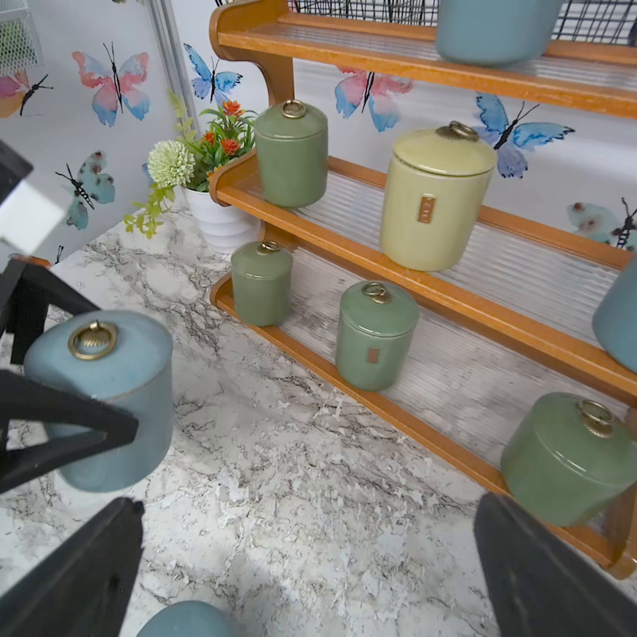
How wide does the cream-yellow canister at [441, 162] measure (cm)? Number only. 7.4
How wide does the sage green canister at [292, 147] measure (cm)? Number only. 7.2
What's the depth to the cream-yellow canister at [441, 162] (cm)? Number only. 25.8
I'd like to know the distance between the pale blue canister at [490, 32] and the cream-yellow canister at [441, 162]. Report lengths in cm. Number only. 7.4
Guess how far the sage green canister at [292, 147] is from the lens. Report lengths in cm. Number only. 34.0
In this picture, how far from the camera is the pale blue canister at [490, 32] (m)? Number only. 0.224
